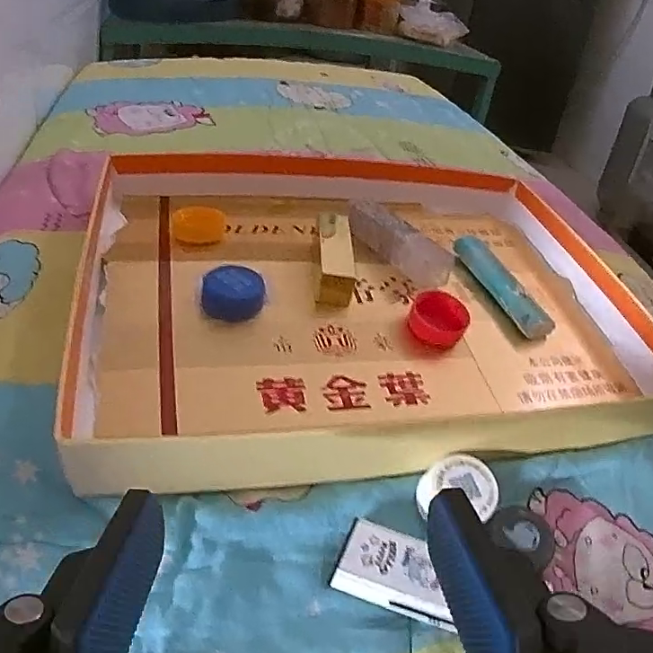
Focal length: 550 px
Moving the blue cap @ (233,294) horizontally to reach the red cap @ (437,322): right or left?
right
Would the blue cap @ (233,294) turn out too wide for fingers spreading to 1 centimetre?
yes
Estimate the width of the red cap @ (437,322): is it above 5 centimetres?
no
